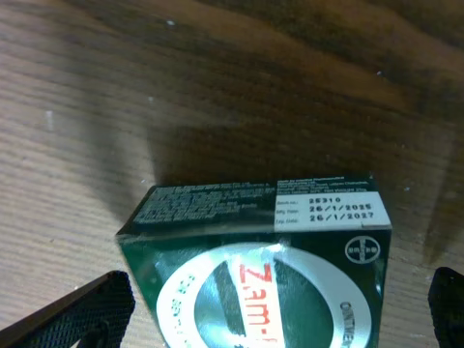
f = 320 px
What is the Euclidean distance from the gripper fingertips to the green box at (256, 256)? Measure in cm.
Around 2.9 cm, I'd say.

